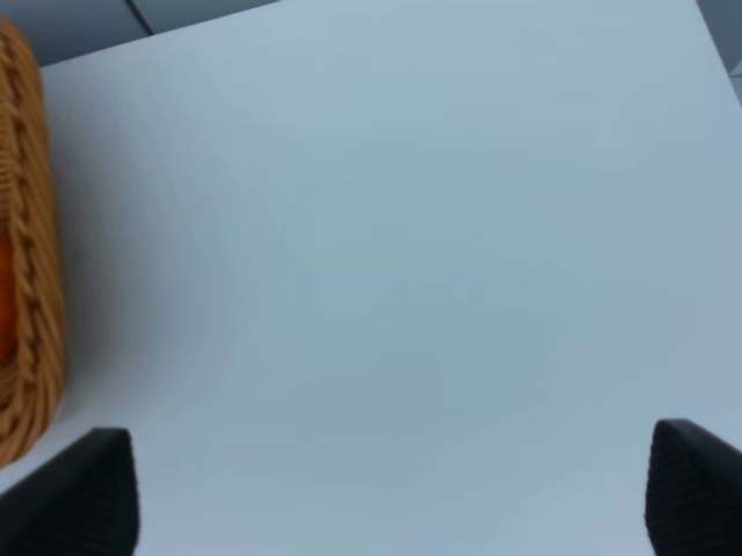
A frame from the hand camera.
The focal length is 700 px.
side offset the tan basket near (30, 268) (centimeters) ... left: 13.4
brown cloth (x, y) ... Not in this picture.
